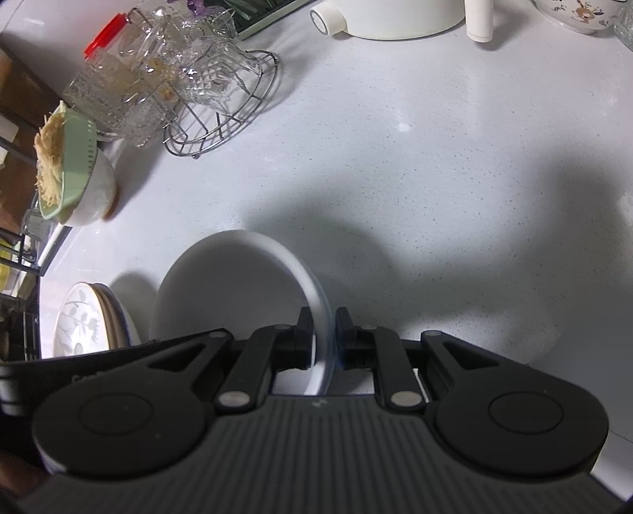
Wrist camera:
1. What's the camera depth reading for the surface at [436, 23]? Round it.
21 centimeters
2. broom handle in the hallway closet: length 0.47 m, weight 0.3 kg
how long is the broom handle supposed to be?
the broom handle is 0.47 m long.
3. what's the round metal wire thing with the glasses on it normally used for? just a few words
holding or drying glasses
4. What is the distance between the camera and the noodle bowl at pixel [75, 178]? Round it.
24 centimeters
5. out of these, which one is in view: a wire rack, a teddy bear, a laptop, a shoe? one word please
rack
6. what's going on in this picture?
a black gripper is reaching toward a white bowl on a pale speckled countertop, with other dishes and a wire rack of glassware around it.
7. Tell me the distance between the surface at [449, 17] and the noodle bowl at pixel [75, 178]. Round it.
43 centimeters
